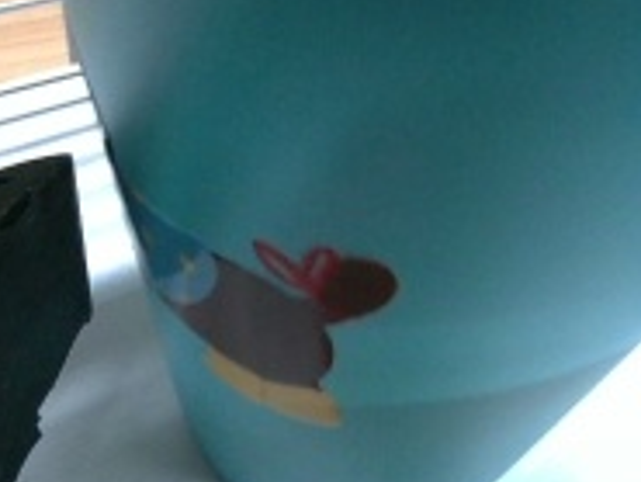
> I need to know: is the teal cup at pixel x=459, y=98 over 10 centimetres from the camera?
nope
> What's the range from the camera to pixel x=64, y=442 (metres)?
roughly 0.12 metres
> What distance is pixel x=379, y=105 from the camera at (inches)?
roughly 2 inches
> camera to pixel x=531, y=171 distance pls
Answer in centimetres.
roughly 5 centimetres
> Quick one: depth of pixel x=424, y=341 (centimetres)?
roughly 6 centimetres
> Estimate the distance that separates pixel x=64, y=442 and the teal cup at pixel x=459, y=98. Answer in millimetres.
roughly 101 millimetres
